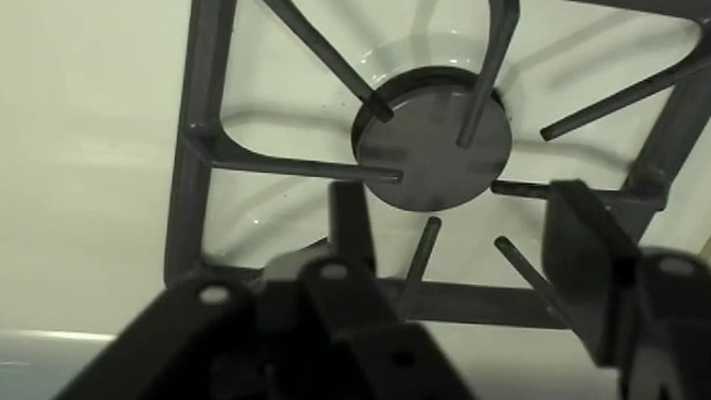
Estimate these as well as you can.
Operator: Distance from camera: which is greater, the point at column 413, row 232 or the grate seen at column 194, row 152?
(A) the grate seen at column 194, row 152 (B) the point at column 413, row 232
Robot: B
